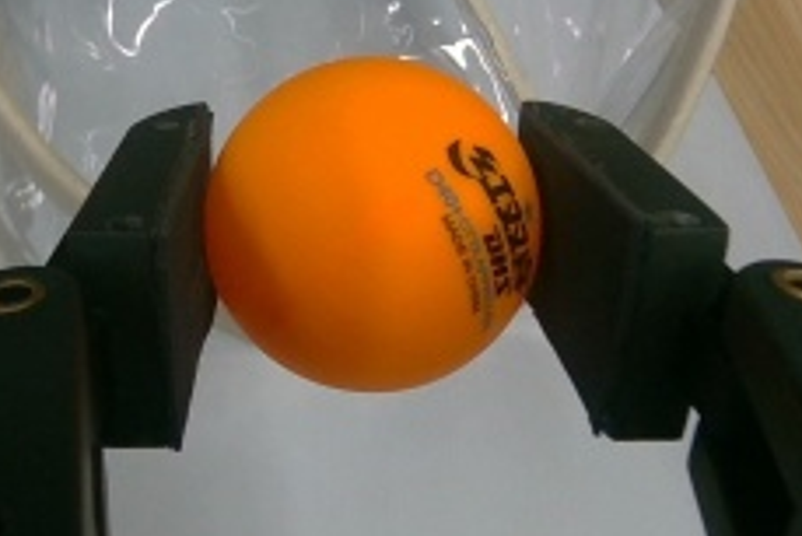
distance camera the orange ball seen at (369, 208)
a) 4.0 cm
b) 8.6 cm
b

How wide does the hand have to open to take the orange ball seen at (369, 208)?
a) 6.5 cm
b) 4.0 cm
b

